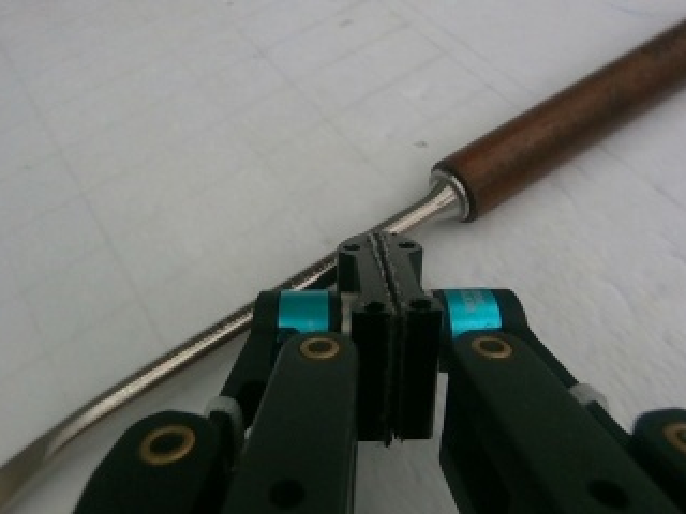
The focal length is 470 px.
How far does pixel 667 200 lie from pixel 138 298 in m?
0.139

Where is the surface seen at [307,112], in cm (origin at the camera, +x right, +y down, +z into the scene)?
(-1.1, -4.4, 14.1)

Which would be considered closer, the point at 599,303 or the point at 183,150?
the point at 599,303

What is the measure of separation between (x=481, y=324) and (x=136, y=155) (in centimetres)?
10.8

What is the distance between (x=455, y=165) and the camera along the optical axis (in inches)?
4.61

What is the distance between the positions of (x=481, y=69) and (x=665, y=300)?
8.6cm

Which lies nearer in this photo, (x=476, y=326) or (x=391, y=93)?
(x=476, y=326)

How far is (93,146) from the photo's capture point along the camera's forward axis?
0.446 feet

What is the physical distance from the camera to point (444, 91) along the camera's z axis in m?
0.144

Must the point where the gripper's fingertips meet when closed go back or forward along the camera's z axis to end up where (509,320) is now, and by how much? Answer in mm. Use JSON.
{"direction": "back", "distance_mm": 33}

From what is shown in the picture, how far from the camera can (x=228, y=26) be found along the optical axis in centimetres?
16.0

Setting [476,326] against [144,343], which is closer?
[476,326]

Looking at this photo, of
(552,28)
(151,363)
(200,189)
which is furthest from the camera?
(552,28)

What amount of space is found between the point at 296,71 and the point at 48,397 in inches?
4.52

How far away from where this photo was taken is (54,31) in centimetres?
16.1

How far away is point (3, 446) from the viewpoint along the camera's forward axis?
98mm

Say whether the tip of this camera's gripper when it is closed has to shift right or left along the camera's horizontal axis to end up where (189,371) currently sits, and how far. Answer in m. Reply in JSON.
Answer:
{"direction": "left", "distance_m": 0.040}

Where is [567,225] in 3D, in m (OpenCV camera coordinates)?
(0.058, -0.008, 0.122)

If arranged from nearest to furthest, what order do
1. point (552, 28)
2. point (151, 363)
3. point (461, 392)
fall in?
point (461, 392), point (151, 363), point (552, 28)

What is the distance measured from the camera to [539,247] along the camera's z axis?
0.390 feet

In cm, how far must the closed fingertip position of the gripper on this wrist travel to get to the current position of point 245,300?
2.9

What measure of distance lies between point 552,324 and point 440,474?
0.144 ft

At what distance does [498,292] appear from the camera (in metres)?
0.084

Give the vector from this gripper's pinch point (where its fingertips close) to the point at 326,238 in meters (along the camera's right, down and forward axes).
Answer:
(-0.009, -0.011, 0.008)

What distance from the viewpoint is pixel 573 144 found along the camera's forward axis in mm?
126

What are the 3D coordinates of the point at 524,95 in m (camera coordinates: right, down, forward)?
(0.055, -0.049, 0.144)

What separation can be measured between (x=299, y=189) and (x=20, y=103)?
9.8 cm
